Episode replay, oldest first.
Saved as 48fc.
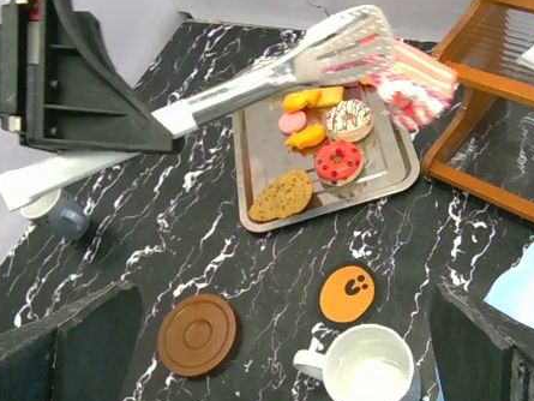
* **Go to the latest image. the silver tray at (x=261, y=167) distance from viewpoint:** 79.0cm
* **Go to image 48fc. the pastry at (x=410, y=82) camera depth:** 35.3cm
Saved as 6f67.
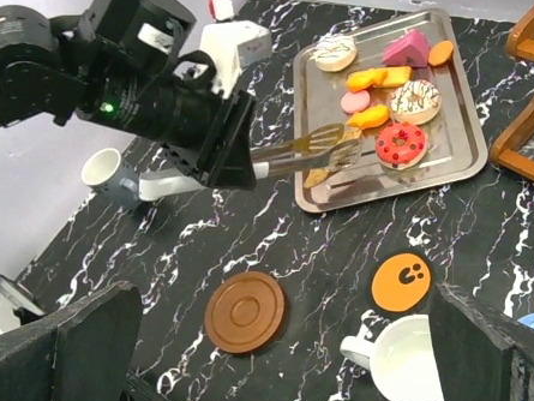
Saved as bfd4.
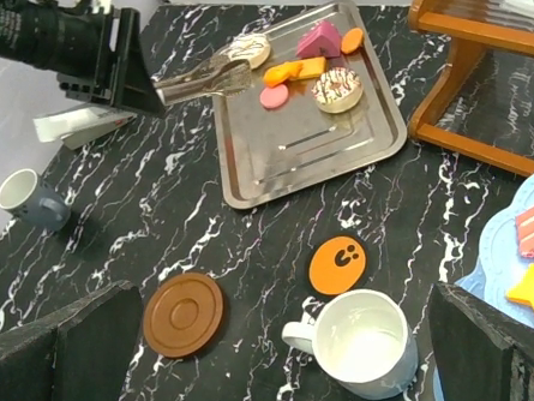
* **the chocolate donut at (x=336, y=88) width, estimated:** 6.9cm
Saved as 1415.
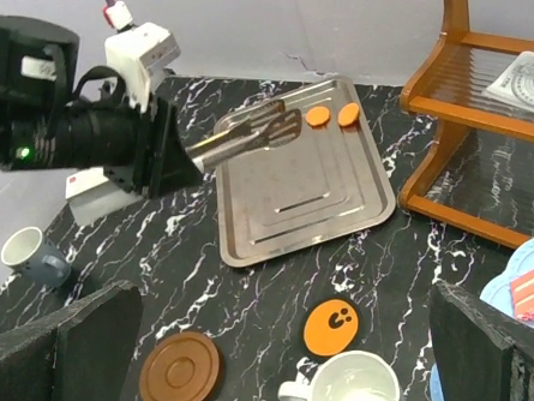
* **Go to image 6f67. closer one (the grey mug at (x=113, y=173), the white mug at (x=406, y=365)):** the white mug
